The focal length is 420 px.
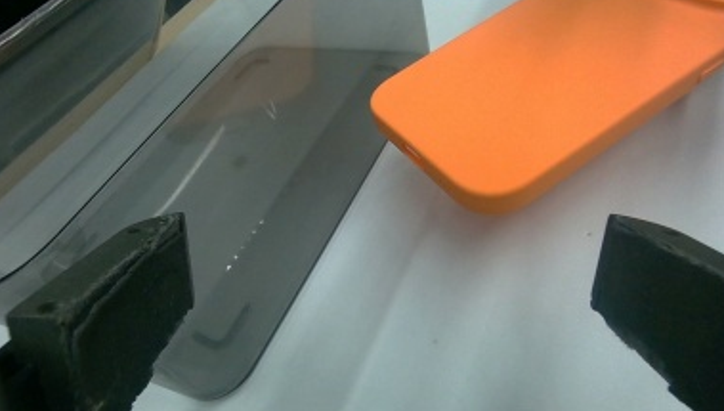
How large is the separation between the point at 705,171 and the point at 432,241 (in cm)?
11.2

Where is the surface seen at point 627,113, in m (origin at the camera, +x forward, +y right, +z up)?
(0.123, 0.079, 0.027)

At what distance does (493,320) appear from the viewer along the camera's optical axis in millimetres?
154

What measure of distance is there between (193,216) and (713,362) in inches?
4.74

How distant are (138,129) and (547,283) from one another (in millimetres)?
289

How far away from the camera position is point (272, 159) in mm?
147

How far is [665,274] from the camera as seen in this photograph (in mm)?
69

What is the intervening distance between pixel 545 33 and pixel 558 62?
18mm

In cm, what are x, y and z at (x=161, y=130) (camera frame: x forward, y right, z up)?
(10.4, -5.1, 1.9)

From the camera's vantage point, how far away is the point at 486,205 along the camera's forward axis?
0.121m

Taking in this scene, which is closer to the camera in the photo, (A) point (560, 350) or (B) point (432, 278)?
(A) point (560, 350)

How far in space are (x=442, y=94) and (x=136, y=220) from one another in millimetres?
105

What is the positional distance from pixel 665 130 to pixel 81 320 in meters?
0.219

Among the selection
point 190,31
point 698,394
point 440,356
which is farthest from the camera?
point 190,31

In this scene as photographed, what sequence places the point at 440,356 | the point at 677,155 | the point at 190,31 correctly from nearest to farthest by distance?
the point at 440,356 < the point at 677,155 < the point at 190,31

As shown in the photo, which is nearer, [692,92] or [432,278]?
[432,278]

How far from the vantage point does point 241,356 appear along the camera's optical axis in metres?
0.168

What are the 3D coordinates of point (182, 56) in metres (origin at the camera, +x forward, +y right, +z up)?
(0.351, -0.155, 0.128)

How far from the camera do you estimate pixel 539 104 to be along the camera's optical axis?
0.133 meters

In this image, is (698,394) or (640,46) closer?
(698,394)

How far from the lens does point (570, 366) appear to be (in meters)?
0.139

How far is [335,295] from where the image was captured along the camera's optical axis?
178 millimetres

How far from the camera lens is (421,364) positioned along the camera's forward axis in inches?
5.98
